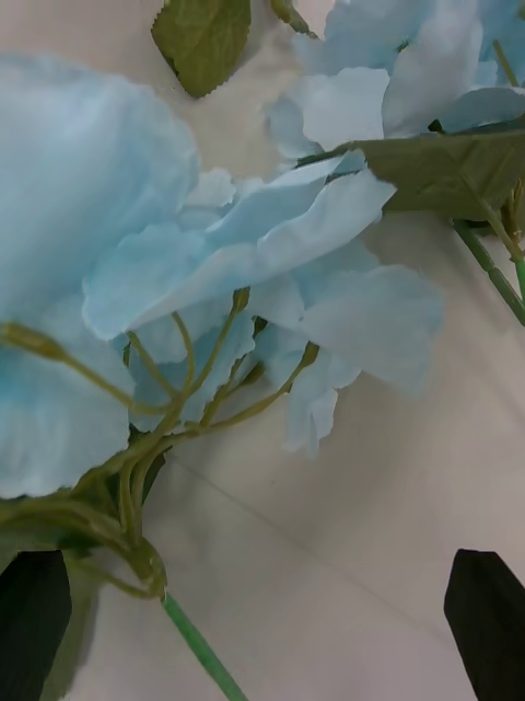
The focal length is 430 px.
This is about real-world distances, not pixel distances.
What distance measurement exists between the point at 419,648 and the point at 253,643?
0.067 metres

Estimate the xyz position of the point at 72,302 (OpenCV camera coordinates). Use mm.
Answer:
(-31, -8, 70)

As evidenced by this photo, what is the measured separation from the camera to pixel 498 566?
0.296 feet

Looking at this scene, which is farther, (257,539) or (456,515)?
(456,515)

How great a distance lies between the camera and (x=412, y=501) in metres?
0.170

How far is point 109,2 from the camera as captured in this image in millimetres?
161

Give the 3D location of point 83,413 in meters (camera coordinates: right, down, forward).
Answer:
(-0.030, 0.011, 0.073)

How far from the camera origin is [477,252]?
0.194 metres

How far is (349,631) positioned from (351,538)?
0.106 feet

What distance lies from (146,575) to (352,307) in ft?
0.272

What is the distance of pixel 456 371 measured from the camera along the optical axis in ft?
0.606

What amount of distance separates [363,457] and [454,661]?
87 millimetres

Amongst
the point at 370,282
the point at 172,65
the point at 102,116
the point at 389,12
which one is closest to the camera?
the point at 102,116

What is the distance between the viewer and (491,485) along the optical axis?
7.16 inches

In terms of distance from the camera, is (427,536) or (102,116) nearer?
(102,116)

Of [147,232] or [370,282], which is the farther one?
[370,282]

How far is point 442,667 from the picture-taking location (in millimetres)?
163

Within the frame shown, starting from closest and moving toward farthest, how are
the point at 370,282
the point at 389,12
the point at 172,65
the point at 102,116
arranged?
the point at 102,116 → the point at 370,282 → the point at 389,12 → the point at 172,65

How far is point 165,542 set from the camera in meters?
0.140

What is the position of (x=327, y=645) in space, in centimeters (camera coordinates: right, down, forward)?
(2.4, 10.5, 15.1)

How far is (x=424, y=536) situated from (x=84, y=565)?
125 mm

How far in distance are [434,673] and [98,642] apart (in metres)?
0.125

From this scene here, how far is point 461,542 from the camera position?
17.4 cm
